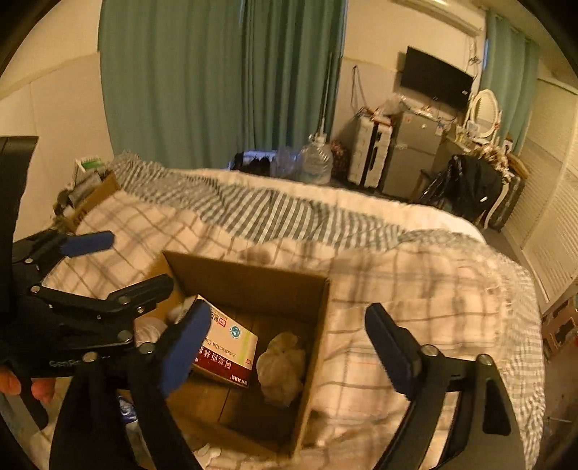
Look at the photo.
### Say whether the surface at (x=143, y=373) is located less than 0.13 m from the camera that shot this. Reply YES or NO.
YES.

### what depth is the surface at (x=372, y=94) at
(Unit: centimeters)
Roughly 160.6 cm.

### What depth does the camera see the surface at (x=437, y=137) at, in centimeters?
Roughly 141.5 cm.

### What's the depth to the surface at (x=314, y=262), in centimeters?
Roughly 35.0 cm.

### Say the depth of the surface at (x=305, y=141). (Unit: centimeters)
Roughly 212.6 cm.

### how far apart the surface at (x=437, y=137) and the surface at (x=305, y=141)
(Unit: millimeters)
Roughly 1302 mm.

